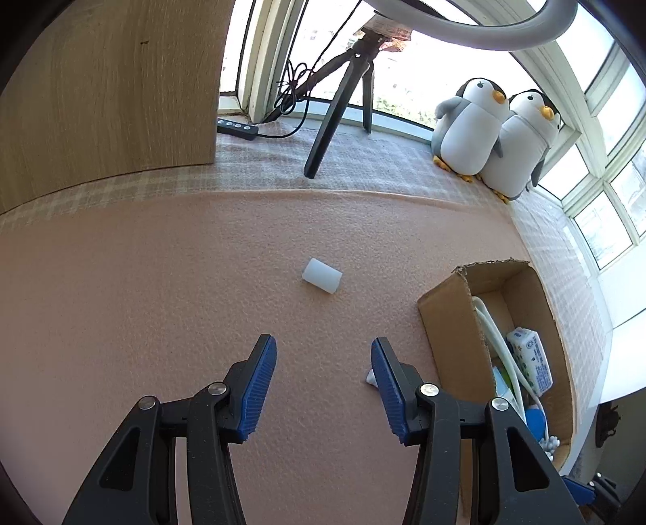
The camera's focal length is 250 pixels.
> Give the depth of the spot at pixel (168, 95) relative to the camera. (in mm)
approximately 166 millimeters
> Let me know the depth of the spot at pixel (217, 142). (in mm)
approximately 279 millimeters
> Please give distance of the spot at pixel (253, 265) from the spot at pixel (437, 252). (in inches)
approximately 8.6 inches
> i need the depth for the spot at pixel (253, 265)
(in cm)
approximately 20.7 centimeters
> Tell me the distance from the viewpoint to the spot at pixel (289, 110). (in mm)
approximately 313 millimeters
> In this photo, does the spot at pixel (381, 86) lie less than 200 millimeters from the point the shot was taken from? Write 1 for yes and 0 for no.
0
